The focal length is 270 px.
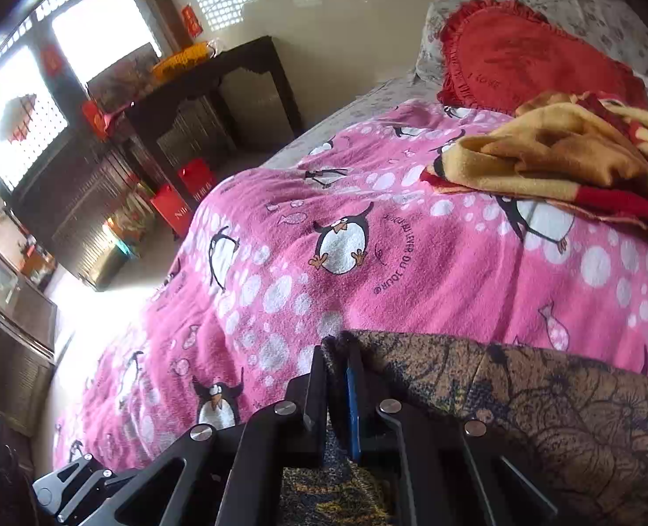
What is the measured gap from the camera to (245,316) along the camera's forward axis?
16.1 centimetres

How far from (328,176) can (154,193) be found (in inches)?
70.96

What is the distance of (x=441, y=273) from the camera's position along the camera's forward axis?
0.122 m

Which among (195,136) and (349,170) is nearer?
(349,170)

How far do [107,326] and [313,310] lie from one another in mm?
1714

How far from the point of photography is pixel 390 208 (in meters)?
0.163

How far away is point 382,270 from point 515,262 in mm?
68

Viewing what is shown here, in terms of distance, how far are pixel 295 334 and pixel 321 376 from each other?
54 millimetres

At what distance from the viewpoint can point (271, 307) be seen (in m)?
0.153

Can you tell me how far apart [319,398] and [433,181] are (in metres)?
0.141

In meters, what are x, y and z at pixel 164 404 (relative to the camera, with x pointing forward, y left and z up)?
(0.142, 0.110, -0.094)

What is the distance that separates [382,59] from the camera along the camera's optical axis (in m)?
0.871

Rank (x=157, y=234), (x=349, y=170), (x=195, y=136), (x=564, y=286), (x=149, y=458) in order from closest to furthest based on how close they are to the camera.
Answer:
(x=564, y=286), (x=149, y=458), (x=349, y=170), (x=157, y=234), (x=195, y=136)

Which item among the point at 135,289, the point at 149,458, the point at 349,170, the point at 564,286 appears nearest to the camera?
the point at 564,286

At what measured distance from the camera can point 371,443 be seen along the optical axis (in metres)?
0.057

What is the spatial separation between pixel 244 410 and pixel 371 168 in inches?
9.18

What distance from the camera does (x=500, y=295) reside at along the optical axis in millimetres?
102

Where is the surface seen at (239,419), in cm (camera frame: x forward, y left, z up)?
(13.2, 4.9, -8.9)

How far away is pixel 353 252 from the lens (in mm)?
147

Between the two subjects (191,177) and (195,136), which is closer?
(191,177)

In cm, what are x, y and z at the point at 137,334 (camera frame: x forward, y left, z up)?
(21.6, 18.5, -6.6)

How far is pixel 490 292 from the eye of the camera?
0.343ft

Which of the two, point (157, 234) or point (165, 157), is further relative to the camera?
point (157, 234)
